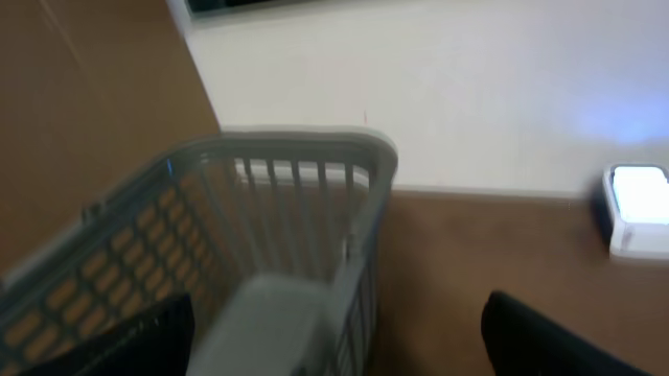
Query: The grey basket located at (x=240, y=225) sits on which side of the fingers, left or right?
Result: From the hand's current position, the grey basket located at (x=240, y=225) is to the left.
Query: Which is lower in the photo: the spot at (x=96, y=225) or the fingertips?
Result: The fingertips are lower in the photo.
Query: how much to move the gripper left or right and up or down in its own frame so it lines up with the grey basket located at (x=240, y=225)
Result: Aligning the claw with the grey basket located at (x=240, y=225) in the tool frame takes 13.5 cm left and 18.4 cm down.
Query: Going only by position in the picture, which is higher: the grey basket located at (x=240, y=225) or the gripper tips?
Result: In the picture, the grey basket located at (x=240, y=225) appears higher than the gripper tips.
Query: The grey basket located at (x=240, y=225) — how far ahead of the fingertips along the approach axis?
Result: Ignoring sideways offset, the grey basket located at (x=240, y=225) is ahead of the fingertips along the approach axis by 33.5 cm.
